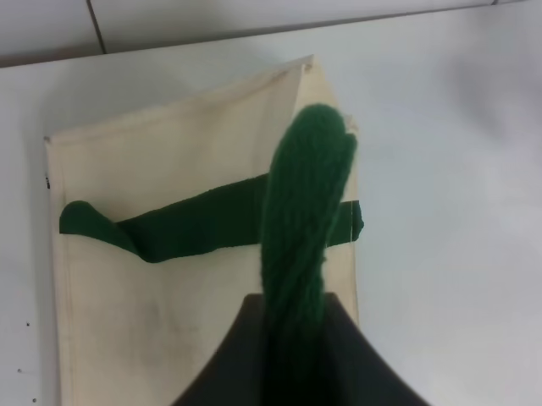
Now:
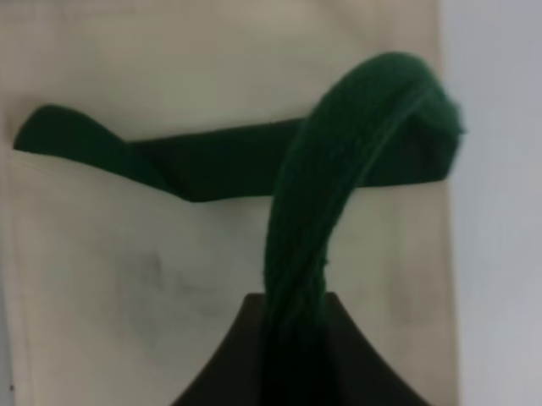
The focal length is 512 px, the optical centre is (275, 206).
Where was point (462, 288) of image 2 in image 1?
[394, 316]
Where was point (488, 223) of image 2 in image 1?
[407, 267]
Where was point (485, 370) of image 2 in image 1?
[418, 381]
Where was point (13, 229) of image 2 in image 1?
[64, 279]
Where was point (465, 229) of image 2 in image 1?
[390, 271]
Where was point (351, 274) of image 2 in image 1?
hidden
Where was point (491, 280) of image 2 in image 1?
[415, 310]
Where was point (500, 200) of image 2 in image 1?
[413, 250]
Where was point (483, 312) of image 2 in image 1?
[411, 335]
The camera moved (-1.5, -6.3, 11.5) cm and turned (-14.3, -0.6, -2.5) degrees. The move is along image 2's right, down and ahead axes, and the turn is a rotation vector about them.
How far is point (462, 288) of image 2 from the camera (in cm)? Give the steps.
Same point in image 1: (394, 316)
Lens distortion: small
Without the rotation = (394, 316) rotated by (14.3, 0.6, 2.5) degrees = (395, 192)
Parallax in y = 192 - 288 = -96 px
Pixels from centre = 192 - 206 = -14 px
Depth = (focal length * move down - pixels from centre * move ahead) / parallax = (512 * (-6.3) - (-14) * 11.5) / (-96) = (-3225.6 - (-161)) / (-96) = -3064.6 / (-96) = 31.9 cm
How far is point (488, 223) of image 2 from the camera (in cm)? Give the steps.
Same point in image 1: (407, 267)
Lens distortion: small
Without the rotation = (407, 267) rotated by (14.3, 0.6, 2.5) degrees = (413, 144)
Parallax in y = 144 - 223 = -79 px
Pixels from centre = 144 - 206 = -62 px
Depth = (focal length * move down - pixels from centre * move ahead) / parallax = (512 * (-6.3) - (-62) * 11.5) / (-79) = (-3225.6 - (-713)) / (-79) = -2512.6 / (-79) = 31.8 cm
